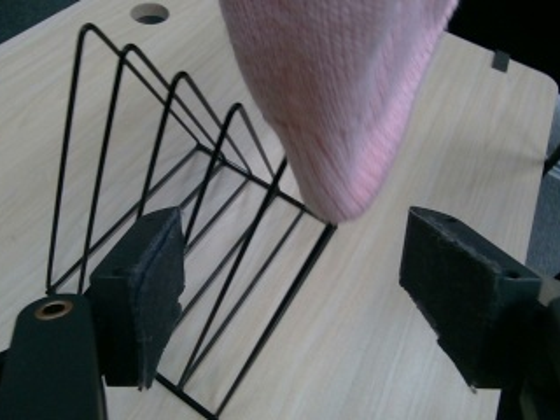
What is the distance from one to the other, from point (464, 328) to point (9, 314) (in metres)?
0.315

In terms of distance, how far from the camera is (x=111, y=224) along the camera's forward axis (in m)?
0.326

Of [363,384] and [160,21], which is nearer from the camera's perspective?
[363,384]

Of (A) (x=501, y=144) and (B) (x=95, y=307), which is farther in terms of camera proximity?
(A) (x=501, y=144)

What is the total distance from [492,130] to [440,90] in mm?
81

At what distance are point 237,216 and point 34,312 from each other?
0.935ft

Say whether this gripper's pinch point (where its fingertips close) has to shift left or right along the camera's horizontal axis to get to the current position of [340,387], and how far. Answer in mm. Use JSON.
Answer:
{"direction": "right", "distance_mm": 41}

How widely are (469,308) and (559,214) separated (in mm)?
1459

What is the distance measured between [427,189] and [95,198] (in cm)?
32.1

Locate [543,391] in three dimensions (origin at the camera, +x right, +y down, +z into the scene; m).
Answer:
(0.045, 0.031, 0.066)

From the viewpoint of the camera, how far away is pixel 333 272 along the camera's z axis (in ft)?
1.104

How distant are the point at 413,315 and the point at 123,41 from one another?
1.458ft

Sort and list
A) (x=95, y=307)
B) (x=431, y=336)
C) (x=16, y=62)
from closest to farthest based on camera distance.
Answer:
(x=95, y=307) < (x=431, y=336) < (x=16, y=62)

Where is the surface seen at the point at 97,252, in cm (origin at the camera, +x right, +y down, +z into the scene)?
(-15.3, 3.6, 31.0)

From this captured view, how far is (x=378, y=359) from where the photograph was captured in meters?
0.303

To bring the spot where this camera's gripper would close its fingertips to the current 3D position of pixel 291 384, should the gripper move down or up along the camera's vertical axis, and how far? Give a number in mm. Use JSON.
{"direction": "down", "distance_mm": 122}

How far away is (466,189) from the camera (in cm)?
41.3

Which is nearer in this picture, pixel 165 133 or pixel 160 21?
pixel 165 133

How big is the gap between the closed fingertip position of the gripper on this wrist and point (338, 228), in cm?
25.3

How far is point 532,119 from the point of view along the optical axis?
19.43 inches

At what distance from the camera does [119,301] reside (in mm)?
70

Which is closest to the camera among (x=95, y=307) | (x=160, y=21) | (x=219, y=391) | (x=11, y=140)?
(x=95, y=307)

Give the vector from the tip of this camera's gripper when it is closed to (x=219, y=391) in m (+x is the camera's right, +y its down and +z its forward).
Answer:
(-0.048, 0.124, 0.158)

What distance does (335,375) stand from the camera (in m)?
0.291

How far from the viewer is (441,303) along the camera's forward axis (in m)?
0.085

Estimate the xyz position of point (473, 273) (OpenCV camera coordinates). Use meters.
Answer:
(0.037, 0.012, 0.074)

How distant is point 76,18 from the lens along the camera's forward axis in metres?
0.465
